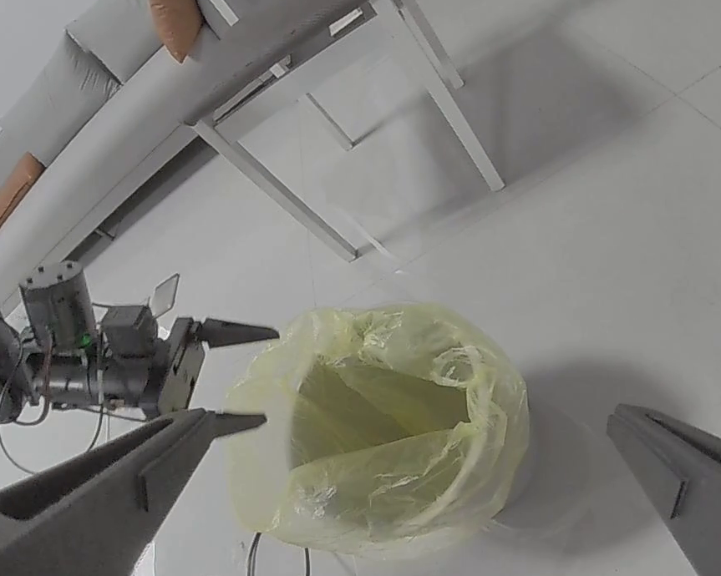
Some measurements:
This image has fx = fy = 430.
Which would the camera see as farther away: the spot at pixel (522, 412) or the spot at pixel (355, 103)?
It would be the spot at pixel (355, 103).
Find which of the spot at pixel (438, 243) and the spot at pixel (312, 138) lies farther from the camera.
The farther one is the spot at pixel (312, 138).
What is the distance between the camera and the spot at pixel (277, 295)?
Estimated at 98.3cm.
